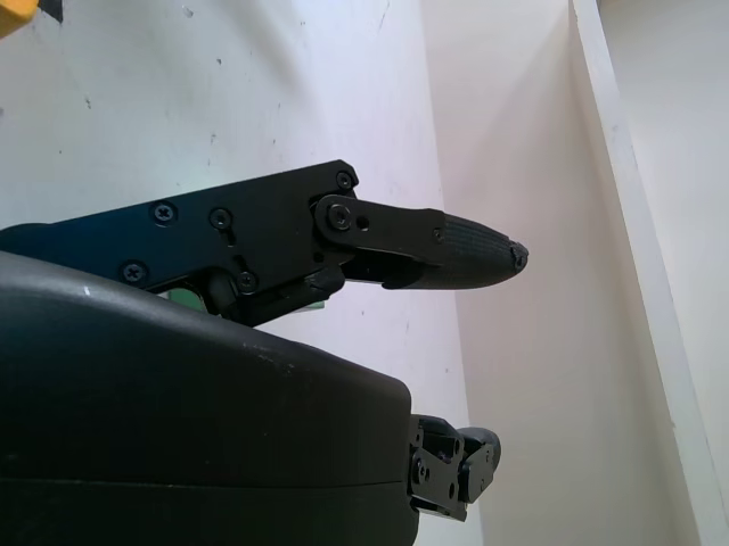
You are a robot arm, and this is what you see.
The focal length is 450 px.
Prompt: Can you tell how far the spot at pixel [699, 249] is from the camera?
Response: 60.6 centimetres

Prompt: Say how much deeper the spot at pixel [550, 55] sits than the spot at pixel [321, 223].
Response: 56.9 centimetres

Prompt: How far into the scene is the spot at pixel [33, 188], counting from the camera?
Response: 14.6 centimetres

